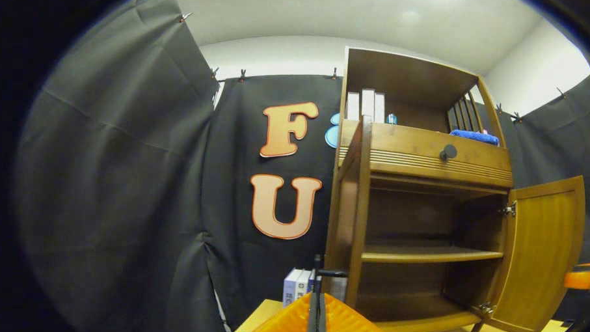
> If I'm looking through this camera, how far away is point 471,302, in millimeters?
The depth is 360 millimeters.
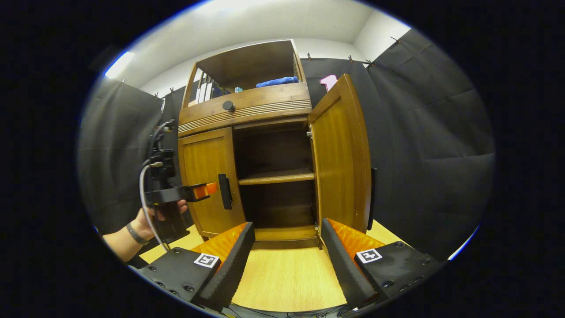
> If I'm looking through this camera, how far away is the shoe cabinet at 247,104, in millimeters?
The depth is 483 millimeters.
